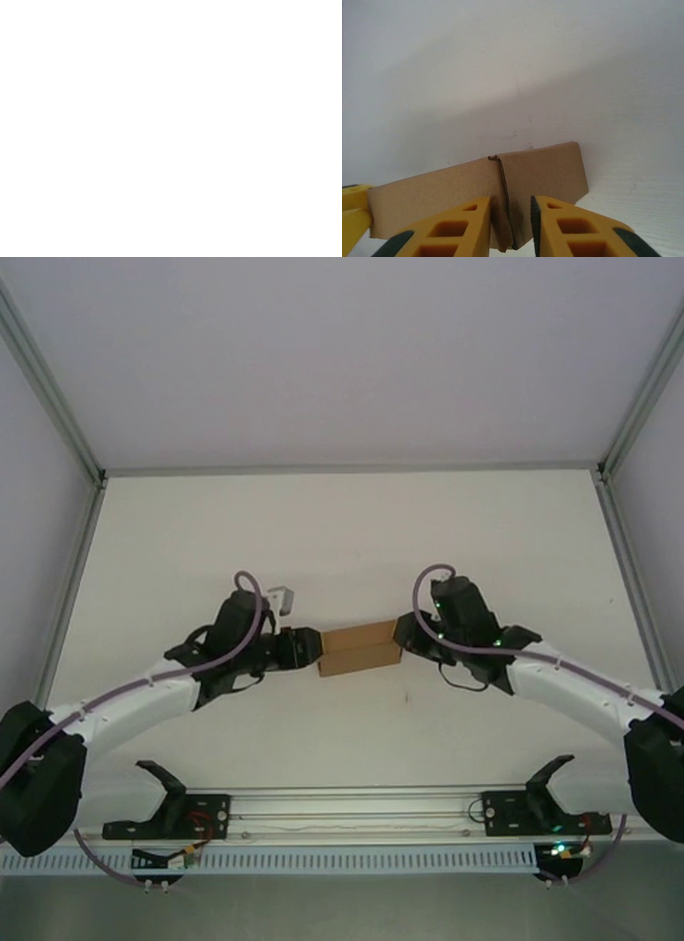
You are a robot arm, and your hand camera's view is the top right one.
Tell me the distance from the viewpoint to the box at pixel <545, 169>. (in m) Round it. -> 0.12 m
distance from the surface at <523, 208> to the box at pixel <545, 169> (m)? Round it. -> 0.03 m
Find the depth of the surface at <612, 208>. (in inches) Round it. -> 6 in
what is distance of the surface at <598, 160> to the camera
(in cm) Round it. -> 16 cm
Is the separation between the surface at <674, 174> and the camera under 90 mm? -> No
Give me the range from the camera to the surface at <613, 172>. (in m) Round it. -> 0.15 m
